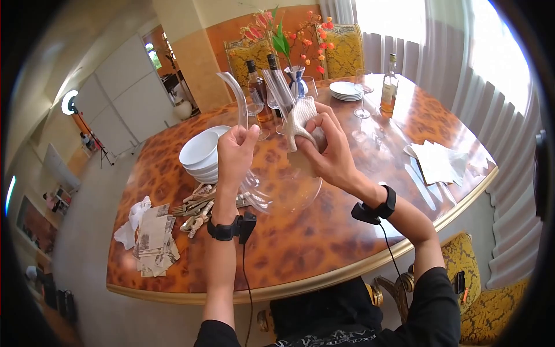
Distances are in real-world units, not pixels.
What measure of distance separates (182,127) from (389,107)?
1.19 meters

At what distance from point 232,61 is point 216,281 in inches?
67.07

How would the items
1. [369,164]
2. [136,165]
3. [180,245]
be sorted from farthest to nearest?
1. [136,165]
2. [369,164]
3. [180,245]

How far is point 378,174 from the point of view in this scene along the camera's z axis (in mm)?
509

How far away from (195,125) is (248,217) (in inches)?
33.82

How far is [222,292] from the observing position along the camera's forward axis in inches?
11.94

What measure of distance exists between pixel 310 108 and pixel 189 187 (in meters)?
0.58

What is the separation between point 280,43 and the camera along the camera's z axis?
1.818ft

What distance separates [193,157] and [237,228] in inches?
14.49

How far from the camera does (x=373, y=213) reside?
1.030ft

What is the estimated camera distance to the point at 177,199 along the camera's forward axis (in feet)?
2.03

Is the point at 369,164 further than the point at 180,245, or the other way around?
the point at 369,164

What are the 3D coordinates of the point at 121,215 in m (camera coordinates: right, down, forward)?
(-0.802, 0.207, 0.635)

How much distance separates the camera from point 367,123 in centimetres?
67.6

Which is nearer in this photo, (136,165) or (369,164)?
(369,164)

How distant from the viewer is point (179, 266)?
0.44m

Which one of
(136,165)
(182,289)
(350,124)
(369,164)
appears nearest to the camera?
(182,289)

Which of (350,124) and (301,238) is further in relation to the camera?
(350,124)

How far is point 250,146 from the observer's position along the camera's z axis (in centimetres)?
30.6

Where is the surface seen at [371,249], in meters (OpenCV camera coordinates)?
(0.244, 0.189, 0.382)

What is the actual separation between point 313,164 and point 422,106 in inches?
37.18

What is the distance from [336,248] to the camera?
40.8 centimetres

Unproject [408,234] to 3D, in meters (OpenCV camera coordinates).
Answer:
(0.278, 0.123, 0.283)
